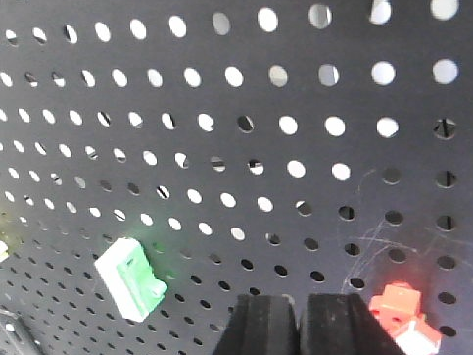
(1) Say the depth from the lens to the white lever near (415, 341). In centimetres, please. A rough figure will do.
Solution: 18 centimetres
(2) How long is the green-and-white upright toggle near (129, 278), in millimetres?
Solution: 39 millimetres
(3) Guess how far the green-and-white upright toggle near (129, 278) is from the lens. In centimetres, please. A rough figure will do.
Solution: 22 centimetres
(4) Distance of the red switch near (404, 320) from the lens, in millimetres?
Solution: 179 millimetres
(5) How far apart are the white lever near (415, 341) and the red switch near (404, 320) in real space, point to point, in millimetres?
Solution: 8 millimetres
